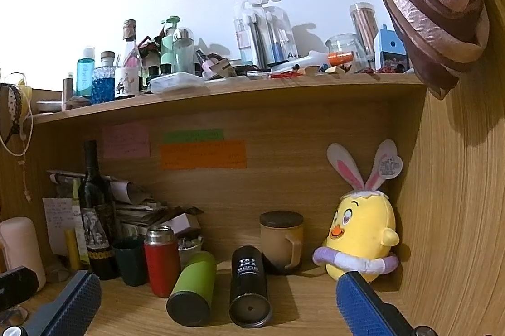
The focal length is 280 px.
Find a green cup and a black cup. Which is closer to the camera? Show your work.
Green cup: at (191, 299), depth: about 38.9 cm
Black cup: at (128, 250), depth: about 50.0 cm
Comparison: 38.9 < 50.0
Answer: green cup
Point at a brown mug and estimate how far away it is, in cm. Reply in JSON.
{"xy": [281, 227], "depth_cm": 52.3}
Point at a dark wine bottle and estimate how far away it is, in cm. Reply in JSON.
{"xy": [95, 192], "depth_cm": 52.7}
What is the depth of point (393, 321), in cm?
6.9
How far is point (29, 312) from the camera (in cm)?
40.1
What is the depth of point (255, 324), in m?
0.388
